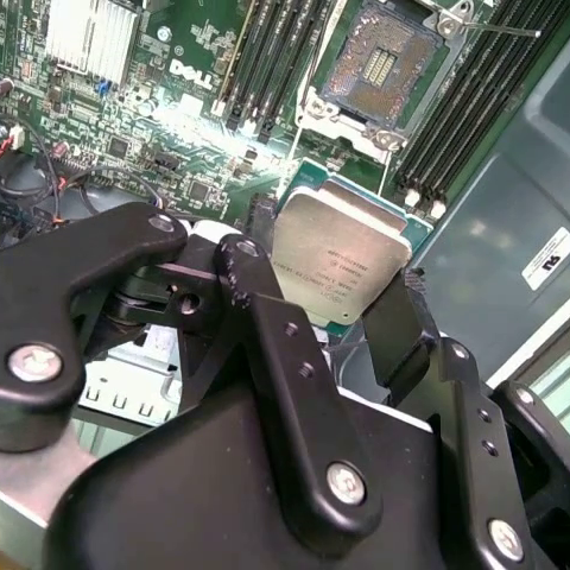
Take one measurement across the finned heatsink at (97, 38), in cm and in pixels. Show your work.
True size ≈ 4.6 cm
Edges: (48, 26), (131, 46)
Size in pixels = √((131 - 48)² + (46 - 26)²) = 85 px
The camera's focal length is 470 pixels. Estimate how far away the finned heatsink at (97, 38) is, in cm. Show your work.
Distance = focal length · true size / size in pixels = 470 · 4.6 / 85 = 25.4 cm
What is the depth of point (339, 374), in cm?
41.1
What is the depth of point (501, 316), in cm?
24.1
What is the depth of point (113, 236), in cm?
9.4
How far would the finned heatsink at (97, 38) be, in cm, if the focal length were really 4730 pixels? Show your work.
Distance = focal length · true size / size in pixels = 4730 · 4.6 / 85 = 256.0 cm
